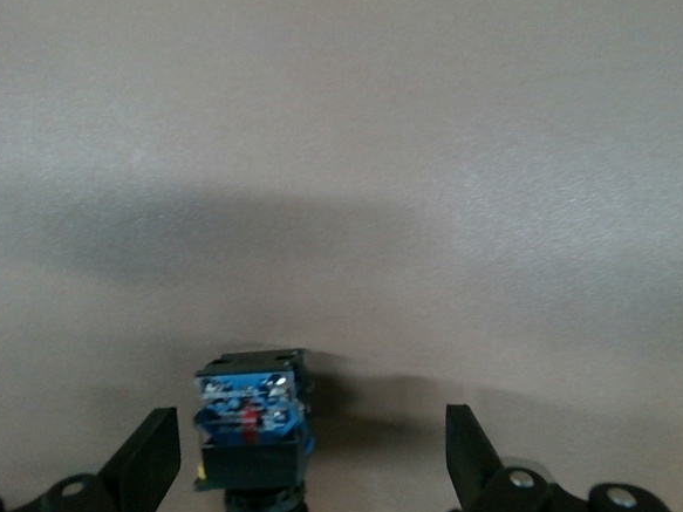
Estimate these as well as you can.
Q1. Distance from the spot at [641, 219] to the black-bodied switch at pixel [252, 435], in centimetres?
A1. 15.6

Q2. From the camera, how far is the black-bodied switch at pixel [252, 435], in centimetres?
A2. 14.3

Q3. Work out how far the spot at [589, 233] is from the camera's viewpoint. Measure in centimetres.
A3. 16.5

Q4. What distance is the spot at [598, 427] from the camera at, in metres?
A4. 0.170

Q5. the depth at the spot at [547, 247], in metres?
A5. 0.167

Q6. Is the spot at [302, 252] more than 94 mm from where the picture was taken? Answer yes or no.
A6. Yes.

